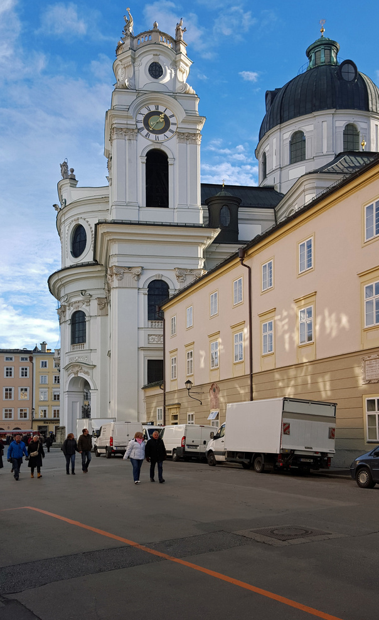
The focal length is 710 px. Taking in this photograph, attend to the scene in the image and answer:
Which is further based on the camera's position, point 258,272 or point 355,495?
point 258,272

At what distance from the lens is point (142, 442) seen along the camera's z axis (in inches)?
796

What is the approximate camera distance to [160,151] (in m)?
55.4

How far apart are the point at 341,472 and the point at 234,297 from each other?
43.8ft

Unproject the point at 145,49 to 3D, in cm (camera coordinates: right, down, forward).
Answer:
(-348, -2052, 5576)

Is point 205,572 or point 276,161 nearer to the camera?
point 205,572

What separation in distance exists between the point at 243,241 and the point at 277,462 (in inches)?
1566

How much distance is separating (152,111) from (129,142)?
3354mm

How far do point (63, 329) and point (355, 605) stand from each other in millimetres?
56897

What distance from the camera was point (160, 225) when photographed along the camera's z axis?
173 ft

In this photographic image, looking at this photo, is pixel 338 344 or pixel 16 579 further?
pixel 338 344

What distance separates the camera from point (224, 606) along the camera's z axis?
22.5ft

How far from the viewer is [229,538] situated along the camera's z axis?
10307 mm

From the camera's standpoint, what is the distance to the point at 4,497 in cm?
1743

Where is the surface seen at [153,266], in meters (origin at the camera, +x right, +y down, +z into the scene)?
(-2.71, -3.27, 53.28)

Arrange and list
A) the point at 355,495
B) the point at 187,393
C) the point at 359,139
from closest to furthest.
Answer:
the point at 355,495
the point at 187,393
the point at 359,139

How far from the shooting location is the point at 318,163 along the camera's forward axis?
2518 inches

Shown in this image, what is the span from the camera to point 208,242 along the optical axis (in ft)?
180

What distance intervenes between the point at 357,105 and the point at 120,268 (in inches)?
1157

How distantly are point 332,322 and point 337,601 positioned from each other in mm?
19022

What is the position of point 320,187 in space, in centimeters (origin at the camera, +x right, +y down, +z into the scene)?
(959, -890, 5181)

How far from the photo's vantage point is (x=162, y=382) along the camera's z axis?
46857 mm

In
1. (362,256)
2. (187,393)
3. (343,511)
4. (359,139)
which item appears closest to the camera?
(343,511)
